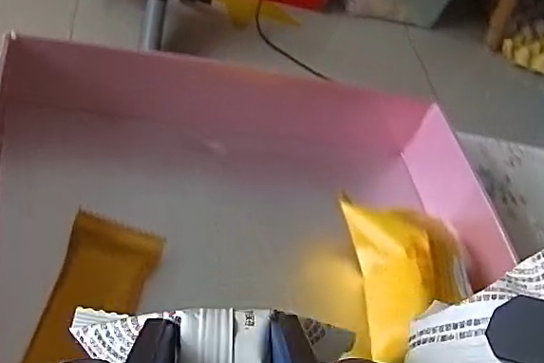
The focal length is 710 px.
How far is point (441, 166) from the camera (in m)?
0.40
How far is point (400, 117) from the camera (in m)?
0.42
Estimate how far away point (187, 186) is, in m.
0.36
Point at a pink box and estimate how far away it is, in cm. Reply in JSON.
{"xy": [224, 161], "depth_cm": 38.0}
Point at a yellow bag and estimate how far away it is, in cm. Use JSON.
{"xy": [408, 255], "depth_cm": 31.6}
